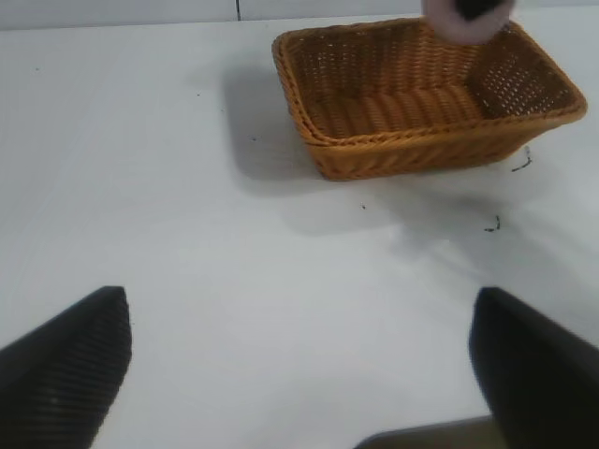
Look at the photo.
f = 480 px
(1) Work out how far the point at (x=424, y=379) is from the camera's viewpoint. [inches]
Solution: 13.7 inches
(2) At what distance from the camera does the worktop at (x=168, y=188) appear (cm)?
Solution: 44.3 centimetres
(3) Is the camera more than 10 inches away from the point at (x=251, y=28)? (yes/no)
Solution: yes
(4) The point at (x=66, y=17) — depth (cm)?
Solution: 59.0 centimetres
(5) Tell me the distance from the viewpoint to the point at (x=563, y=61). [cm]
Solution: 59.9 centimetres
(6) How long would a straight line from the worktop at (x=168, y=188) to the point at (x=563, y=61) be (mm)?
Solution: 497 millimetres
